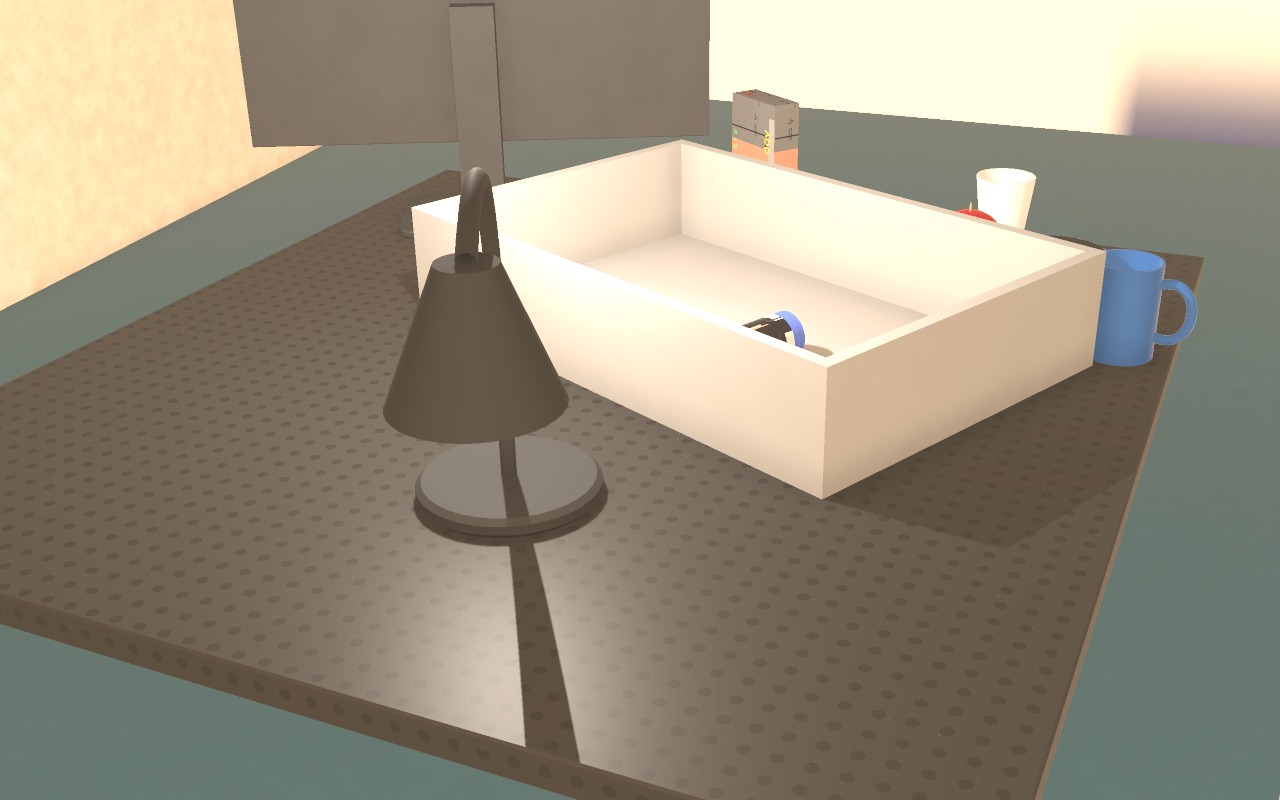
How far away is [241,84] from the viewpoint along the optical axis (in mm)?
5260

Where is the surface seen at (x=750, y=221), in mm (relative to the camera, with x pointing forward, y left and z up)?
(1713, -133, 214)

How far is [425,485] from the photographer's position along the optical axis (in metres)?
1.183

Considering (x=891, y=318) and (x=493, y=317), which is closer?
(x=493, y=317)

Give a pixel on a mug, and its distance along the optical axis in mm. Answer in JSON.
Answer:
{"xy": [1135, 308], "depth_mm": 1393}

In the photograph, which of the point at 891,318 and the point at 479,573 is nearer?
the point at 479,573

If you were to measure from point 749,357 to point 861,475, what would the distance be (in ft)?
0.457

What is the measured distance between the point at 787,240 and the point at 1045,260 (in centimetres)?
35.2

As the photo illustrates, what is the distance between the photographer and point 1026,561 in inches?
42.96

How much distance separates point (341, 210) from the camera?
5.044 meters

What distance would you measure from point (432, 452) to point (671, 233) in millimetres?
627

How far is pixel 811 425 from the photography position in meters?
1.169

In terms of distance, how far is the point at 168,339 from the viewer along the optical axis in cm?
153.3

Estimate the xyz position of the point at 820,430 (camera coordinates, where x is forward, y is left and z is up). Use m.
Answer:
(1.162, -0.147, -0.025)

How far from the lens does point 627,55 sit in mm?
1814

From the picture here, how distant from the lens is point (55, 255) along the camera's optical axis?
440.8 centimetres

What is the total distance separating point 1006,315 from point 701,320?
11.14 inches

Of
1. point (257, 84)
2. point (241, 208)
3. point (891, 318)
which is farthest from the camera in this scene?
point (241, 208)
